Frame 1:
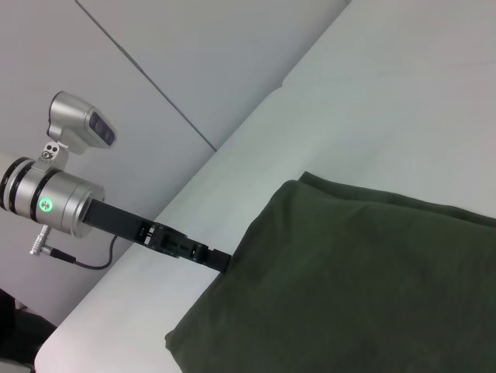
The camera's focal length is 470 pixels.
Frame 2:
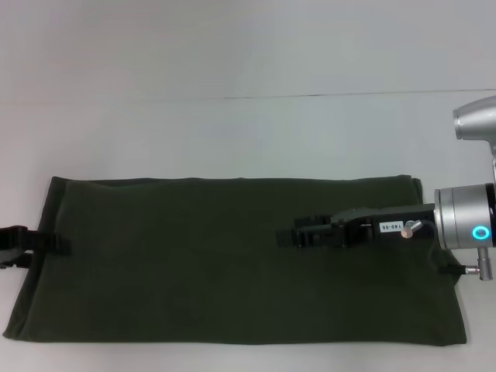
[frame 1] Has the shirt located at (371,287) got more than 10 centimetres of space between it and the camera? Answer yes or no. yes
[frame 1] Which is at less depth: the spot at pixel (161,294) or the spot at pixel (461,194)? spot at pixel (461,194)
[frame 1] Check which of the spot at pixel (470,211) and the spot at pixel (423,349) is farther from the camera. spot at pixel (470,211)
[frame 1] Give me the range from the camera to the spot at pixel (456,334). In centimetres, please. 28.4
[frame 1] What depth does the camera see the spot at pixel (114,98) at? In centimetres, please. 74.6
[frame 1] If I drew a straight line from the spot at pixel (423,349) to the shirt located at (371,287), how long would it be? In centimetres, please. 6.6
